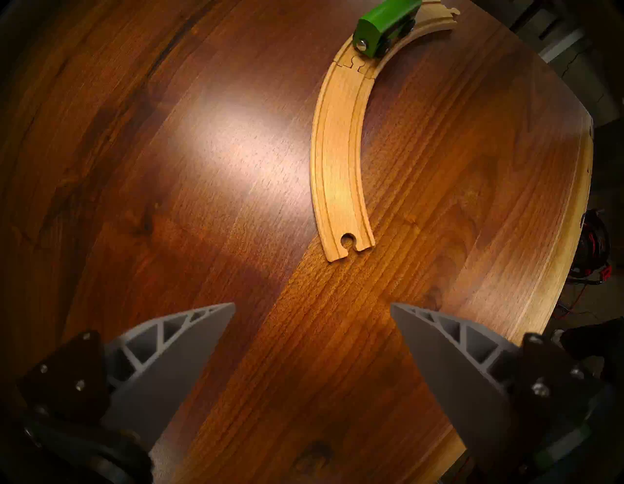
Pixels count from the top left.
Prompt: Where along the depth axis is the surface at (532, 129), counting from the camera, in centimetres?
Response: ~20.6cm

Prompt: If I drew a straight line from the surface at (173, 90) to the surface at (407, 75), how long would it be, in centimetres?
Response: ~21.7cm

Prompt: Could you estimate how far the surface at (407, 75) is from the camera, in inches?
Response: ~7.9in

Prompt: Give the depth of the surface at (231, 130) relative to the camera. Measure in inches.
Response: ~7.6in

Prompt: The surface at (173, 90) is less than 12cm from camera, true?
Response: no

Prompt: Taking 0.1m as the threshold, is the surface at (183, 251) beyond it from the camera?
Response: yes

